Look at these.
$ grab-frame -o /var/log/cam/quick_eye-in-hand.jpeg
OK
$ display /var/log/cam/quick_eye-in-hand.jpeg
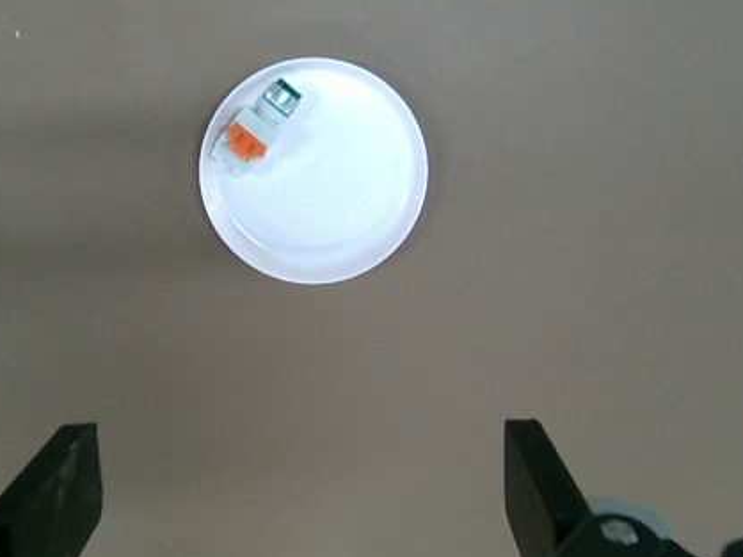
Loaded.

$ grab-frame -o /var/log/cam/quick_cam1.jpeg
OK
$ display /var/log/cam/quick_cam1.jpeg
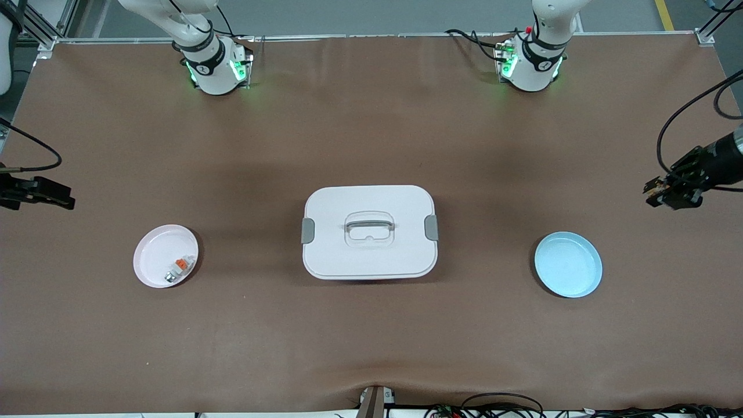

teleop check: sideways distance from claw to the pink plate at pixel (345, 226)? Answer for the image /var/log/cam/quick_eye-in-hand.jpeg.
1.4 centimeters right
